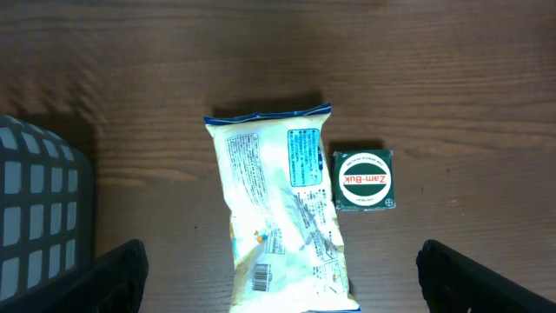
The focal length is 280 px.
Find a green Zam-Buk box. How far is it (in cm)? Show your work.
Position in the image: (363, 176)
Opposite edges: (361, 150), (365, 209)
Size in the image = sqrt((365 - 361)^2 + (209 - 150)^2) = 59 px
Real size: about 6.2 cm
Distance = focal length * real size / size in the image = 280 * 6.2 / 59 = 29.4 cm
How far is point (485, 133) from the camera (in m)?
0.33
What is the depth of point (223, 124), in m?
0.29
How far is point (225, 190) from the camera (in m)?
0.29
